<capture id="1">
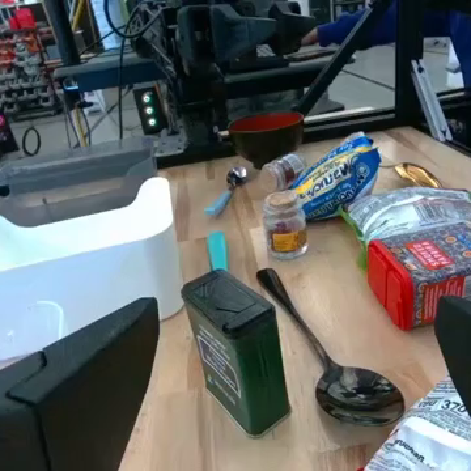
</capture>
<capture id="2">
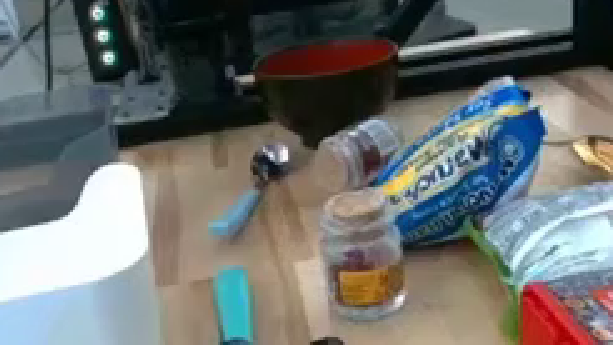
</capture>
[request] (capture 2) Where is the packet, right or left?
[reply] Right
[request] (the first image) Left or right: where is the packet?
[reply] Right
